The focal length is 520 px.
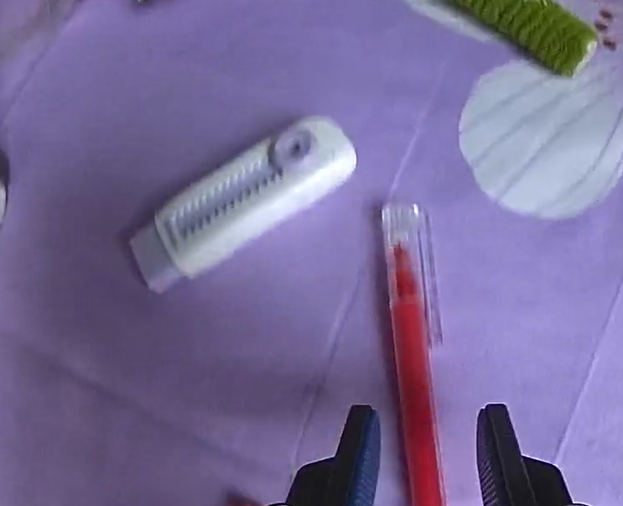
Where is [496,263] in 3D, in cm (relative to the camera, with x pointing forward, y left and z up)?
(15.2, -5.7, -0.3)

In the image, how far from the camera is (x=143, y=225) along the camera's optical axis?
18.0cm

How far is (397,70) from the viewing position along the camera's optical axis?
7.20 inches

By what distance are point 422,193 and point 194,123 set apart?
0.297ft

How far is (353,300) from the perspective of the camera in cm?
15.6

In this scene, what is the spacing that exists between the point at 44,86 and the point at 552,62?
22.3cm

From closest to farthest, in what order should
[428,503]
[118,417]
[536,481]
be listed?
[536,481] < [428,503] < [118,417]

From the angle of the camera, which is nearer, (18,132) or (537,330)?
(537,330)

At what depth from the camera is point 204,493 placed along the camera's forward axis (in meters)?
0.145

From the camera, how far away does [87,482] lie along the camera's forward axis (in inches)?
6.03

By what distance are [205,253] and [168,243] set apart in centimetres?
1.3

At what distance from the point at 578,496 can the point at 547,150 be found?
0.114 metres

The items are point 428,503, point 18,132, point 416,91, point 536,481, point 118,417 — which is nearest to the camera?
point 536,481

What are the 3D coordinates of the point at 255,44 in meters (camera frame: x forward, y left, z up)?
(0.199, 0.026, 0.084)

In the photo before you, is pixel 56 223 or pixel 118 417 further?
pixel 56 223

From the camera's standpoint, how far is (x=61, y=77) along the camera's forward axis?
21.7cm

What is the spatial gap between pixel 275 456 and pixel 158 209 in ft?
0.306

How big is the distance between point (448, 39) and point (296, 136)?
7.7cm

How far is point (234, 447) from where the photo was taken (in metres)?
0.148

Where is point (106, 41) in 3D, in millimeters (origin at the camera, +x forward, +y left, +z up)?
(219, 102, 99)

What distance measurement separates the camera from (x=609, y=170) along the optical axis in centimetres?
15.5

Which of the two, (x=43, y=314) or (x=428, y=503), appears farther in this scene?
(x=43, y=314)

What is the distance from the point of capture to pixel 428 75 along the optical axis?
0.590 ft
